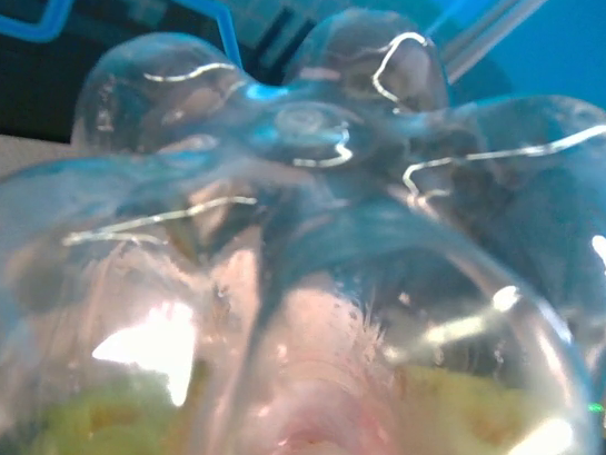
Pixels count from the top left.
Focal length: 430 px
1. Which is farther out, the point at <115, 20> or the point at <590, 17>?
The point at <590, 17>.
2. closer one? the point at <35, 106> / the point at <17, 6>
The point at <17, 6>.
3. Looking at this photo, what's the depth of the point at <146, 79>? Roughly is fine.
0.13 metres.
4. From where this photo was taken, how far away is the point at <552, 55>? Roughly is fine.
0.63 metres.
